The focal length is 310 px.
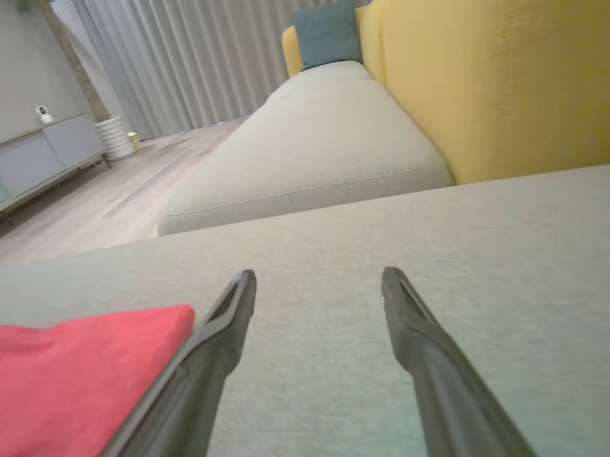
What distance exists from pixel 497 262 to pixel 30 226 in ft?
8.445

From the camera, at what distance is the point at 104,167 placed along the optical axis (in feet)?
9.900

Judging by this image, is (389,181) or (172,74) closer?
(389,181)

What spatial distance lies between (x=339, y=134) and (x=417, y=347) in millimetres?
619

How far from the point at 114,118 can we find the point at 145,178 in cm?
119.9

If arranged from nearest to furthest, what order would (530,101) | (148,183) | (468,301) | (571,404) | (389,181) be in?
(571,404)
(468,301)
(530,101)
(389,181)
(148,183)

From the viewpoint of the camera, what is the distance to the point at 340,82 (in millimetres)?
1319

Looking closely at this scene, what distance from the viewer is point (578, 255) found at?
0.200 metres

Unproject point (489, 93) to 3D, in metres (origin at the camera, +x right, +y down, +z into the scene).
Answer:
(0.245, -0.180, 0.420)

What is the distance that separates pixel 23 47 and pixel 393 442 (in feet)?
12.341

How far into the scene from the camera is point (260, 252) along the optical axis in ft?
0.986

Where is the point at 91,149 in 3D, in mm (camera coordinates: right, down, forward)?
(-1813, -669, 2738)

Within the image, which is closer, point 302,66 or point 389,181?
point 389,181

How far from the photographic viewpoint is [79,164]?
259.9 centimetres

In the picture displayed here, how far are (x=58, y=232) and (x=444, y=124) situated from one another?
78.77 inches

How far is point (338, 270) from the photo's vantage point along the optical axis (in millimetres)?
242

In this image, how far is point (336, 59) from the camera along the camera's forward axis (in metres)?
2.401

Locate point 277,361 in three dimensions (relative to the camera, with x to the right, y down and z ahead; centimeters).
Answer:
(-1.6, 7.9, 18.2)

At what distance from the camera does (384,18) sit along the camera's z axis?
117.5cm

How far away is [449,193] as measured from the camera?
323 millimetres

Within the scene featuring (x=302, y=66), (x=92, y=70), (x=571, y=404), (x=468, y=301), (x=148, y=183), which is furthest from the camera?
(x=92, y=70)

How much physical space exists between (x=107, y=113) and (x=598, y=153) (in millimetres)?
3664

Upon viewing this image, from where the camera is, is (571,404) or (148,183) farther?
(148,183)
